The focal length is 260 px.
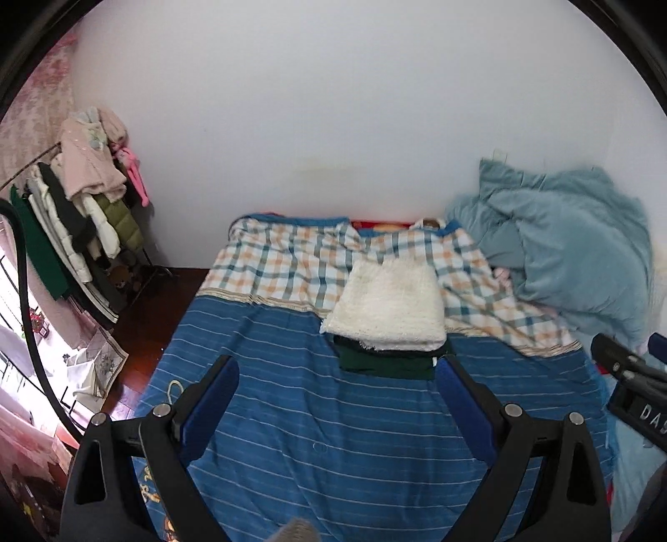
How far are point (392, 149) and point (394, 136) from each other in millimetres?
62

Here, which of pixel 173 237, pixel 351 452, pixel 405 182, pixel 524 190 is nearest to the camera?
pixel 351 452

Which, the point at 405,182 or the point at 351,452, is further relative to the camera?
the point at 405,182

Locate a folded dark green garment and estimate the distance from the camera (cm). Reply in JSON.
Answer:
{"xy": [386, 363], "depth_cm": 65.9}

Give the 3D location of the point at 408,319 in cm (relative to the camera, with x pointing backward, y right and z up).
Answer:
(-59.9, 17.8, -8.1)

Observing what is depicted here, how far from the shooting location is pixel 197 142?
100.1 cm

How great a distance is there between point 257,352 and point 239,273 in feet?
1.23

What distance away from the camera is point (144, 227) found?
1.45 metres

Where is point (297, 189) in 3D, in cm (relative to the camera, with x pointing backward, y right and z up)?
(-115.8, -18.0, 46.3)

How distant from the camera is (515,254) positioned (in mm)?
754

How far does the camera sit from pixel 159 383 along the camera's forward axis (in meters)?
0.63

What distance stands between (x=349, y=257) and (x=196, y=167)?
0.94 meters

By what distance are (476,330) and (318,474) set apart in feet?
2.04

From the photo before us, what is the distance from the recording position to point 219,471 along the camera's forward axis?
47.0 centimetres

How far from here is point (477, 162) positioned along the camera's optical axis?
0.91 metres

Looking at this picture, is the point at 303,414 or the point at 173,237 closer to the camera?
the point at 303,414

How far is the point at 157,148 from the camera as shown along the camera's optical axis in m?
1.01

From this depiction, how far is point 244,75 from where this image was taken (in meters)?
0.76

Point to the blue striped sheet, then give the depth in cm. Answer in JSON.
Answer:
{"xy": [334, 438], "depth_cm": 54.9}
